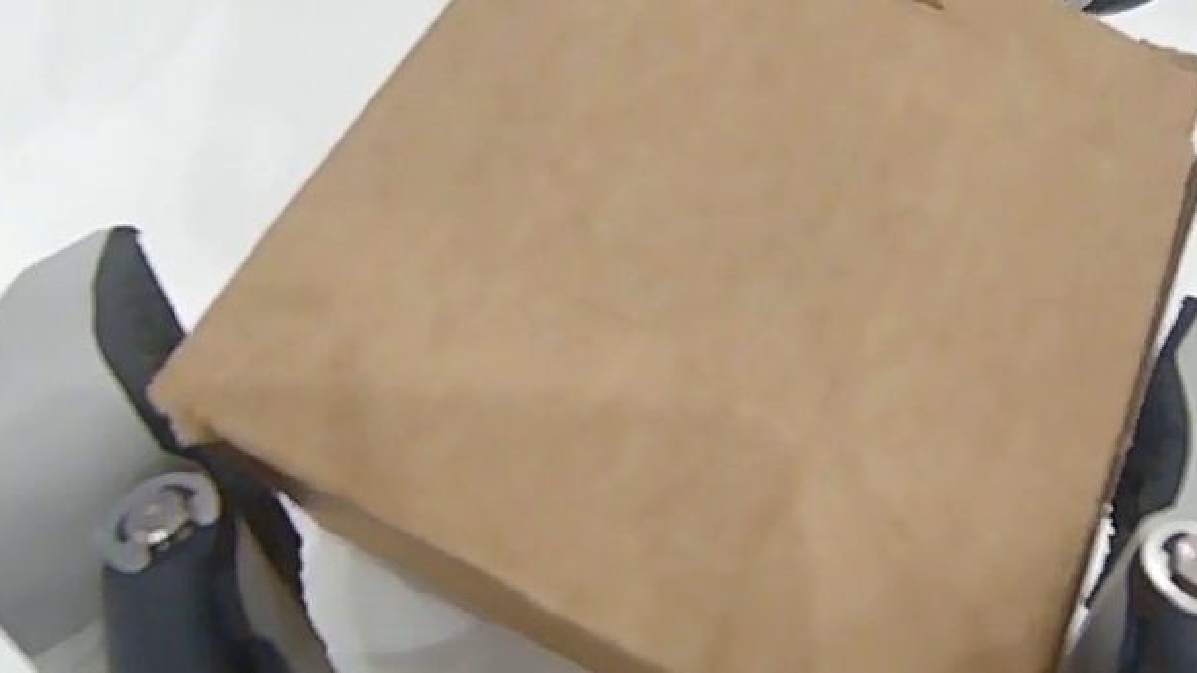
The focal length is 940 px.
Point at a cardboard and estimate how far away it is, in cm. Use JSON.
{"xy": [714, 316], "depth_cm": 8.8}
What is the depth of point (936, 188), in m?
0.099
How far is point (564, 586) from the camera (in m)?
0.076
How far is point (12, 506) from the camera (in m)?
0.076
